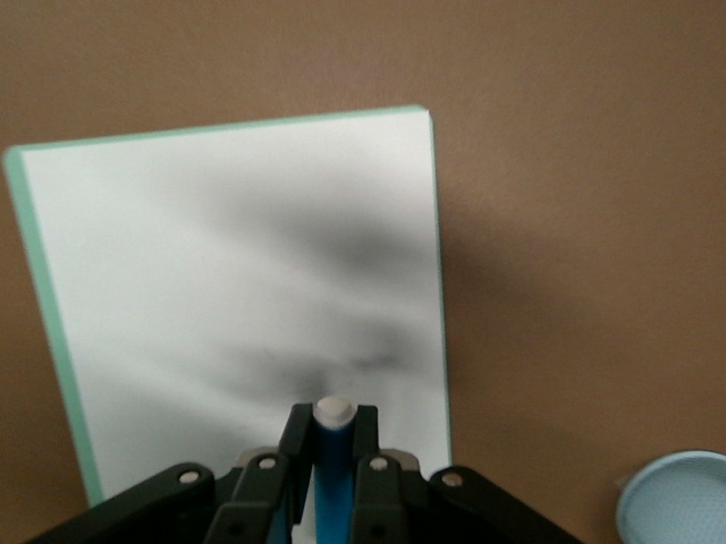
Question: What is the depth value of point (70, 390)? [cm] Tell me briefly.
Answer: Looking through the camera, point (70, 390) is about 25.2 centimetres away.

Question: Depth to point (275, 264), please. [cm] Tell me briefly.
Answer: Relative to the camera, point (275, 264) sits at a depth of 23.4 centimetres.

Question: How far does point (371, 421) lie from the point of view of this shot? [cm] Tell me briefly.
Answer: From where the picture was taken, point (371, 421) is about 14.7 centimetres away.

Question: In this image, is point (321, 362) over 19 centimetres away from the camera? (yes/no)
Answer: yes

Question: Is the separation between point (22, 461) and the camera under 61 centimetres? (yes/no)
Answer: yes

